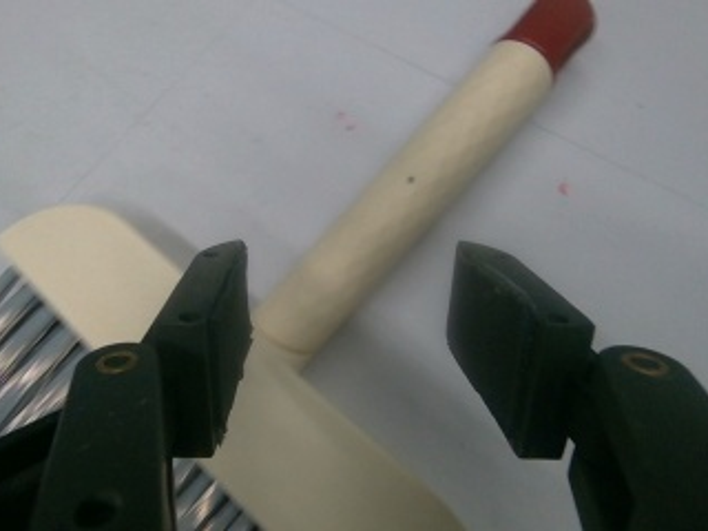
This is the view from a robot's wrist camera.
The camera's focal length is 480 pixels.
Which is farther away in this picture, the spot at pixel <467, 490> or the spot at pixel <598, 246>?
From the camera's viewpoint, the farther of the spot at pixel <467, 490> and the spot at pixel <598, 246> is the spot at pixel <598, 246>.

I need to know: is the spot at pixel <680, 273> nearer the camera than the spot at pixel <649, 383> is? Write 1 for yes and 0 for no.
0

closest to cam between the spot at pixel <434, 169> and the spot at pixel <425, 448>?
Looking at the spot at pixel <434, 169> and the spot at pixel <425, 448>, what sits nearer the lens is the spot at pixel <425, 448>.

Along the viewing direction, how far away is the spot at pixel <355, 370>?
Looking through the camera, the spot at pixel <355, 370> is about 5 in away.

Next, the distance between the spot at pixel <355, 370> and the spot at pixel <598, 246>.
The direct distance between the spot at pixel <355, 370> and the spot at pixel <598, 246> works out to 3 in.

